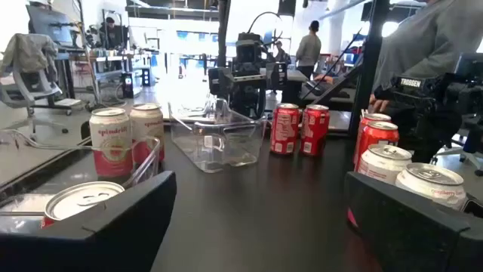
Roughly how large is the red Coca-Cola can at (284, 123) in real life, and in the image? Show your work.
Physical size: about 11.8 cm
Edges: (282, 153), (286, 103)
Size in the image = sqrt((286 - 282)^2 + (153 - 103)^2) = 50 px
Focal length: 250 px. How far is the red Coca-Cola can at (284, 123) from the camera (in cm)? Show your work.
Depth = focal length * physical size / size in the image = 250 * 11.8 / 50 = 59.0 cm
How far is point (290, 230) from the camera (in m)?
0.34
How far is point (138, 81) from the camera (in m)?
3.66
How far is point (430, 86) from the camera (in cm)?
41.7
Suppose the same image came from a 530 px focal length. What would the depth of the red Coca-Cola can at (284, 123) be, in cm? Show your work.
Depth = focal length * physical size / size in the image = 530 * 11.8 / 50 = 125.1 cm
